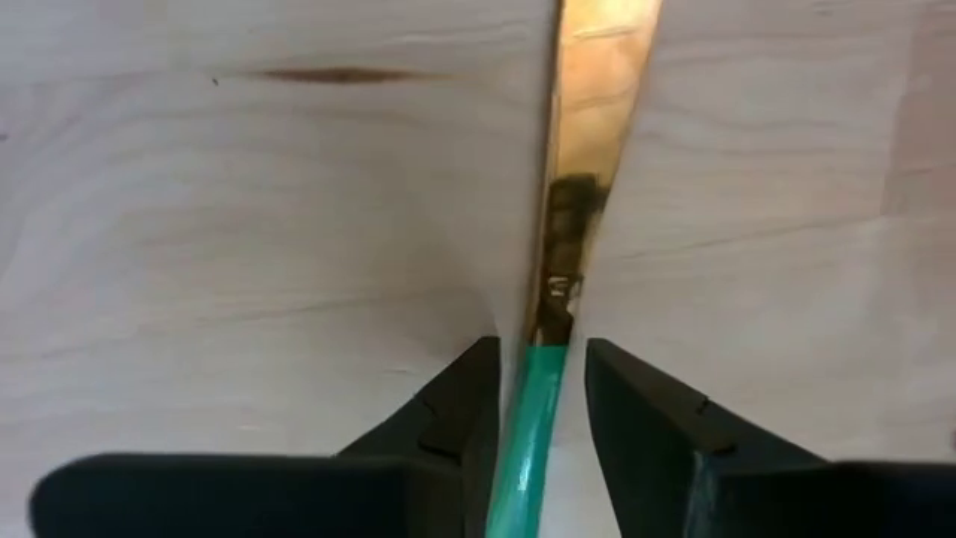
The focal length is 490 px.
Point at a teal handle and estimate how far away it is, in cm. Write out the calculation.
Pixel: (523, 462)
Endpoints: (506, 438), (549, 445)
Size in the image = sqrt((549 - 506)**2 + (445 - 438)**2) = 44 px
Real size ~ 1.1 cm
Depth = focal length * real size / size in the image = 490 * 1.1 / 44 = 12.2 cm
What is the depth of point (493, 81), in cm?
8.9
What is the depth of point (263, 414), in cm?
10.6
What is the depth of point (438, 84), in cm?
8.8
